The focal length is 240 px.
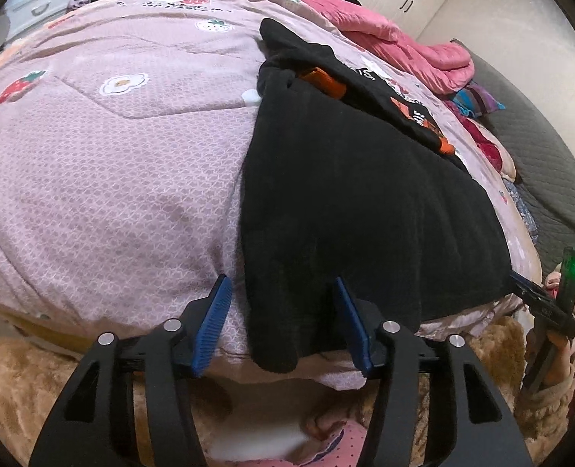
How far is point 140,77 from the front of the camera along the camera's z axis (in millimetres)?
120

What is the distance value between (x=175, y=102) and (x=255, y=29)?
0.304 metres

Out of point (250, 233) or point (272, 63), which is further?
point (272, 63)

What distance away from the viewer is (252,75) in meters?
0.185

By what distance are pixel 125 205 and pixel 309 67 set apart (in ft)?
0.721

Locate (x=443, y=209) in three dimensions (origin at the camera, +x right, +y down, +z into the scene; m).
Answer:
(0.153, -0.021, 0.192)

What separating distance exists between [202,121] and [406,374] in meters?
0.155

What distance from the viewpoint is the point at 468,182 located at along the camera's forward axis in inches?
10.72

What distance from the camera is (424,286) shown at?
5.92 inches

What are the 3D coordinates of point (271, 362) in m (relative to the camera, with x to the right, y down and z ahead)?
(-0.007, 0.059, 0.096)

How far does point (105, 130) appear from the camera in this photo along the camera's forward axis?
0.095 m

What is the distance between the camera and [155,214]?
0.093 meters

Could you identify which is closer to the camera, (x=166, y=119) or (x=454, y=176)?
(x=166, y=119)

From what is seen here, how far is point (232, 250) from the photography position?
107 millimetres

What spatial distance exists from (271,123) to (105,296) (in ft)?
0.409

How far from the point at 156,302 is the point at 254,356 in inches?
1.99

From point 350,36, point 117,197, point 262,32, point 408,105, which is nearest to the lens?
point 117,197

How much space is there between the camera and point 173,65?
14.1 centimetres

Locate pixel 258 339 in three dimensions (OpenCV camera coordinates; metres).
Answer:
(-0.013, 0.048, 0.098)

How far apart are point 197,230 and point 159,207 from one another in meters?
0.021

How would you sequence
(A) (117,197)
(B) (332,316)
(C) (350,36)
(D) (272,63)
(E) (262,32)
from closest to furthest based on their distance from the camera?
(A) (117,197)
(B) (332,316)
(D) (272,63)
(E) (262,32)
(C) (350,36)

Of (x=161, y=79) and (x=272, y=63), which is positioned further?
(x=272, y=63)

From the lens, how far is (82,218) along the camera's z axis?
2.98 inches
